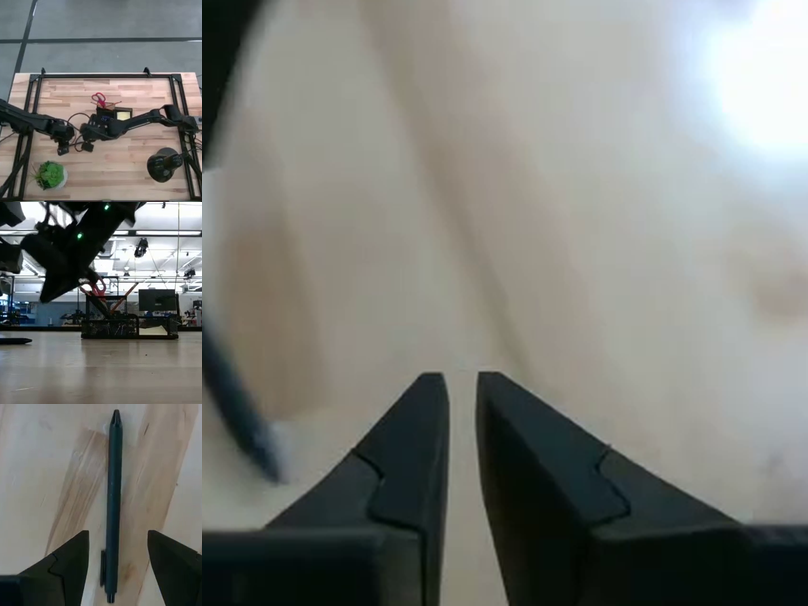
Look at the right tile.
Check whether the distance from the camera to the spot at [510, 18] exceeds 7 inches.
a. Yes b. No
a
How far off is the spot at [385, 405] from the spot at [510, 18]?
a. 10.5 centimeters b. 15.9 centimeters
b
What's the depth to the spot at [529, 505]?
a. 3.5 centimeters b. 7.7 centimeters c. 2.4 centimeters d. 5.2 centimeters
b
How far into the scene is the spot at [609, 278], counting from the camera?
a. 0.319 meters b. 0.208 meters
b
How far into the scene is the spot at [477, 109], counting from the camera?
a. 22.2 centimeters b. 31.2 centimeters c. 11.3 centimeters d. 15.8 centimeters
a
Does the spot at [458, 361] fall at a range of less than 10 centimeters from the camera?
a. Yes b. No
b
